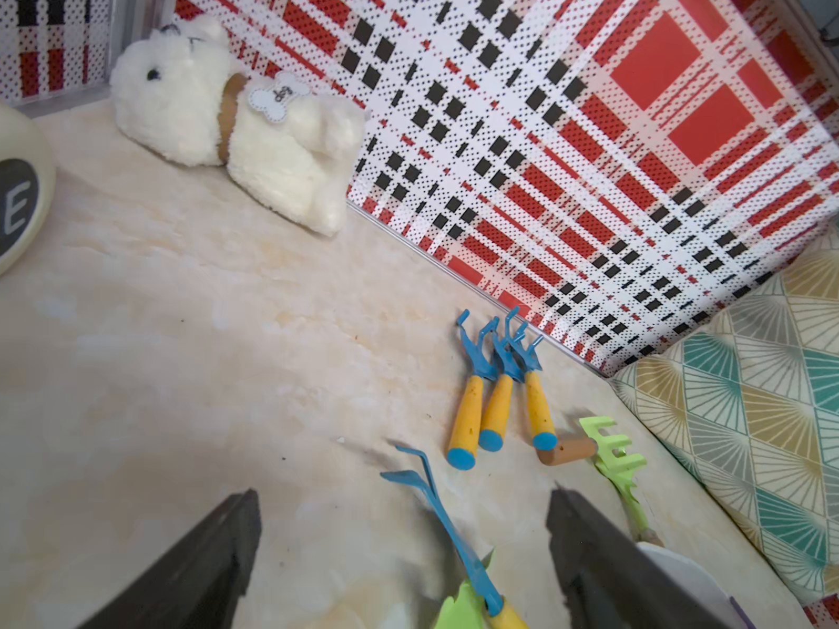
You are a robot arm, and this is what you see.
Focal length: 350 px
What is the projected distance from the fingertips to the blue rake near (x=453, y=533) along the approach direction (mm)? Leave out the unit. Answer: 91
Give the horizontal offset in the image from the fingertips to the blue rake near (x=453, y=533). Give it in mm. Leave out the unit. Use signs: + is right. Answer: 36
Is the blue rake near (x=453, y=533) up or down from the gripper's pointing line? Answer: down
